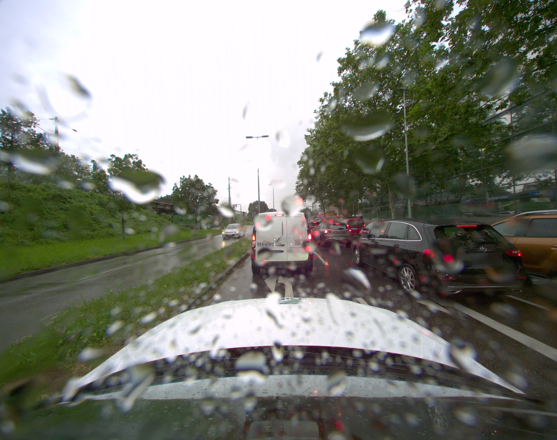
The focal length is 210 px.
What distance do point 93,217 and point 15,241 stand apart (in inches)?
372

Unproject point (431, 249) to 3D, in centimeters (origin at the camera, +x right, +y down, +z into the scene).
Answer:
(268, 54, 374)

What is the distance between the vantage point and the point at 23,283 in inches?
309

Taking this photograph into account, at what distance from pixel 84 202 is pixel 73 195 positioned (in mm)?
3373

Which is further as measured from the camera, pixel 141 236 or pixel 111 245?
pixel 141 236

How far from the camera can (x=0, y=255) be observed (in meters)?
9.33

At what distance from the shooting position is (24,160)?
15779 mm

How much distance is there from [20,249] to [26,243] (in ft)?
4.37

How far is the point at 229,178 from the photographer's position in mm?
53152

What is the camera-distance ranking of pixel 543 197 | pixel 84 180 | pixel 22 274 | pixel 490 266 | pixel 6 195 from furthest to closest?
1. pixel 84 180
2. pixel 6 195
3. pixel 543 197
4. pixel 22 274
5. pixel 490 266

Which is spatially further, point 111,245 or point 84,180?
point 84,180

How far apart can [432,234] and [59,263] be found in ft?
45.0

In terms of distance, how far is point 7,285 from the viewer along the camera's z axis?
23.7ft

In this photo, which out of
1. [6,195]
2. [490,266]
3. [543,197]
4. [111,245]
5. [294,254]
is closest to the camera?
[490,266]

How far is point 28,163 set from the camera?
15.8 meters

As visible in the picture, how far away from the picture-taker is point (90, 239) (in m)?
17.4

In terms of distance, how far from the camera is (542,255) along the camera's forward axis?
422cm

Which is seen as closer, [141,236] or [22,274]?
[22,274]

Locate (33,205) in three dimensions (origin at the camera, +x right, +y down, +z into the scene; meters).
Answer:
(-22.26, -1.17, 18.63)

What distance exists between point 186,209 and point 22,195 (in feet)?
50.0

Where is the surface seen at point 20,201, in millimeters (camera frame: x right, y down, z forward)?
(-22284, -1425, 17722)

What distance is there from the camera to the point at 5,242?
12492 millimetres

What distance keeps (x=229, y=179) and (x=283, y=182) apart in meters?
50.2
